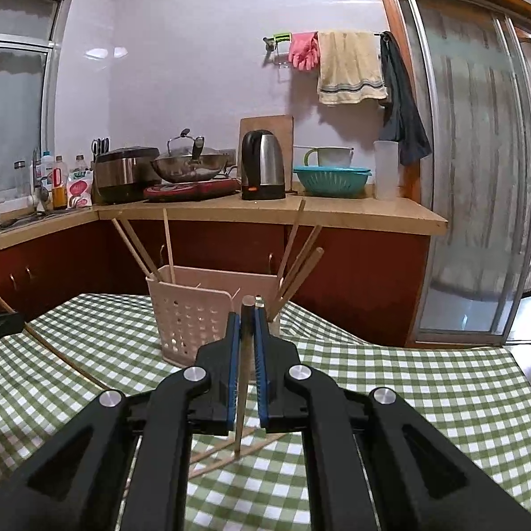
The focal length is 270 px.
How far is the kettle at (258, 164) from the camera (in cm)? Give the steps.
True size ≈ 13.7 cm
Opposite edges: (241, 165), (283, 163)
Size in the image = √((283 - 241)² + (165 - 163)²) = 42 px
Distance = focal length × true size / size in the image = 270 × 13.7 / 42 = 88.1 cm
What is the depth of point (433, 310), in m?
1.313
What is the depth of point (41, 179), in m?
1.041
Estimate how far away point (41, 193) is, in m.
1.035
